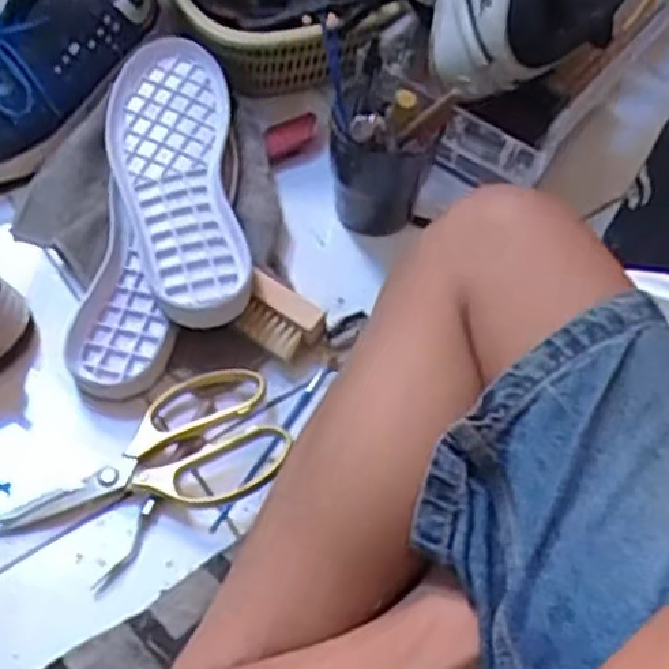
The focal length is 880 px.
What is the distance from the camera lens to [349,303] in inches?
27.53

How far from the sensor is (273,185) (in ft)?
2.412

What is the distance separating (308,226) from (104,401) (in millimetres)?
223

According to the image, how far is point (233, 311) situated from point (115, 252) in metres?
0.118

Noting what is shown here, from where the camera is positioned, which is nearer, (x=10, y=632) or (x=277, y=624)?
(x=277, y=624)

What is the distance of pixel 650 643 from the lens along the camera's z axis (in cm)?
32.5

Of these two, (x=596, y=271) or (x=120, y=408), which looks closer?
(x=596, y=271)

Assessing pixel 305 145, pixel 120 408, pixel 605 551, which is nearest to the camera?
pixel 605 551

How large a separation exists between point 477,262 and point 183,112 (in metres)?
0.327

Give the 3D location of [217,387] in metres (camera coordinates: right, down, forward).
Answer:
(-0.087, 0.039, 0.646)

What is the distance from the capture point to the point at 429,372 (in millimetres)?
528

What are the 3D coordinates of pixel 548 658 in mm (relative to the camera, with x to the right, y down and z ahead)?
(105, 160, 433)

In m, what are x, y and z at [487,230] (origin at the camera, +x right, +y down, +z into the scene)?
(0.088, -0.060, 0.512)

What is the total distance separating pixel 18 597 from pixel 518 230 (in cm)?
38.9

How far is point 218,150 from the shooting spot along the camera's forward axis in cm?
70.5

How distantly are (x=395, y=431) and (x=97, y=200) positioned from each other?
34.1 centimetres

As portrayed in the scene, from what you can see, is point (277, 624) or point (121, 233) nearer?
point (277, 624)

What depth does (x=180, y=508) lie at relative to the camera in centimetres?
59.2

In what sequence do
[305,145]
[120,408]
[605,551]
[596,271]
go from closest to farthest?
[605,551]
[596,271]
[120,408]
[305,145]

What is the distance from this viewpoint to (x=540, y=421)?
1.555 feet

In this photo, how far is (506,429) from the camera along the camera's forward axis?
0.483m

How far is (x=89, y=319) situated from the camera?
2.150 ft

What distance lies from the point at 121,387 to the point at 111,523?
0.102m
